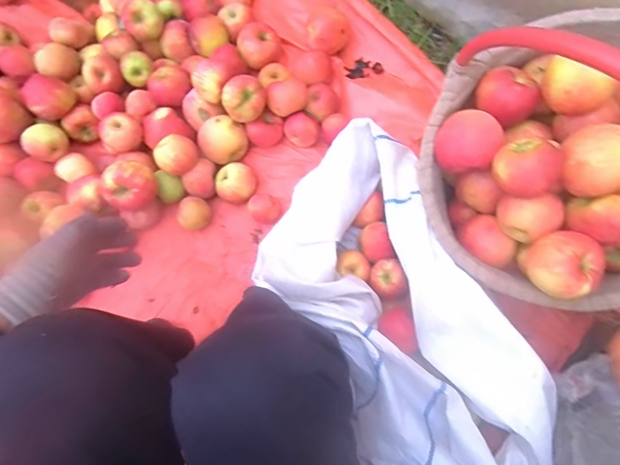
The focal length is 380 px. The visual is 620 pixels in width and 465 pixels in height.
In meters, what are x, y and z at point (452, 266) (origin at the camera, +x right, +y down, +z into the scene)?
(0.193, 0.046, 0.516)

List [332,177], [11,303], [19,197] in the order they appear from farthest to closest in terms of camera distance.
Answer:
1. [19,197]
2. [332,177]
3. [11,303]

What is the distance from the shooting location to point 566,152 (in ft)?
1.465

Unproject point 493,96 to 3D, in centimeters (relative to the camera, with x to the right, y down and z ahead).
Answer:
(24.4, -18.1, 50.3)

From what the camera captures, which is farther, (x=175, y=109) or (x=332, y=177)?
(x=175, y=109)

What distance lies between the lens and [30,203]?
715 mm

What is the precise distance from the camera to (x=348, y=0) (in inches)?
29.24

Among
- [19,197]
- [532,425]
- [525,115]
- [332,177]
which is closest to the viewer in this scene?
[532,425]

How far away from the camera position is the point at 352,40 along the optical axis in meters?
0.763

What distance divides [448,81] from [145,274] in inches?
24.17

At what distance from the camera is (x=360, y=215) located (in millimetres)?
657

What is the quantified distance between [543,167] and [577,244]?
0.317 ft

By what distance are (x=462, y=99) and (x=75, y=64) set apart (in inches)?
29.76

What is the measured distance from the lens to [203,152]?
715 millimetres

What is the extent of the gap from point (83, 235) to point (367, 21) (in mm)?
646

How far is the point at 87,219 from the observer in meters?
0.401

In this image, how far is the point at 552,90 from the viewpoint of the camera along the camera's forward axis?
0.465 m

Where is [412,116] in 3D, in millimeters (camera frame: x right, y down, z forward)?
(190, -216, 705)

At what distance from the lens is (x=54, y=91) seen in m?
0.718

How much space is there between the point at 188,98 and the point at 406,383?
0.627 meters

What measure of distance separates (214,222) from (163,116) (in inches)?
8.84

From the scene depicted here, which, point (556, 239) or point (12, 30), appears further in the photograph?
point (12, 30)

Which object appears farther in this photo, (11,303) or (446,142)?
(446,142)
